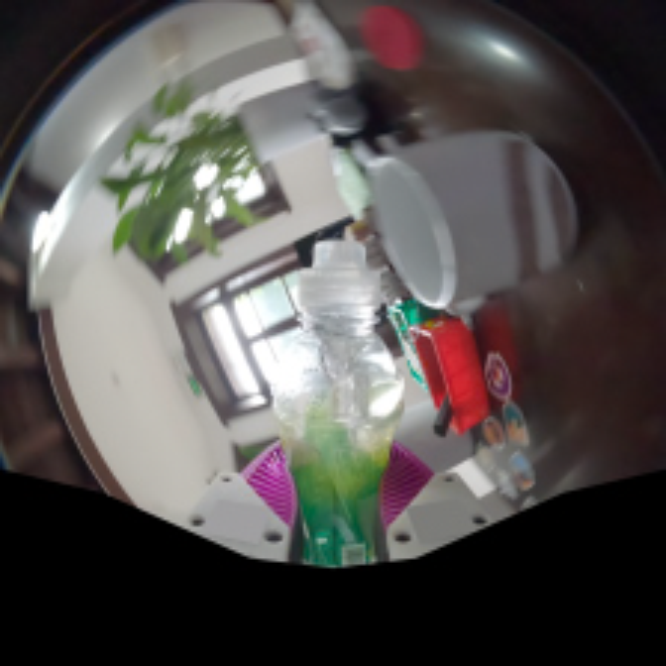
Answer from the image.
> From where this photo was taken, how far away is the surface at (447, 515)?
64 mm
> Which one is more in the foreground, the surface at (393, 280) or the surface at (411, 527)?
the surface at (411, 527)
> What is the depth value of the surface at (432, 512)?
67 mm
> What distance is there between the surface at (411, 527) and the surface at (447, 515)?
14 mm
> Quick one: depth of the surface at (257, 515)?
67 mm
> If I'm looking through this camera, how far away is the surface at (450, 489)?
79 mm
> How much is the distance from the surface at (393, 280) to the surface at (450, 489)?
308 mm
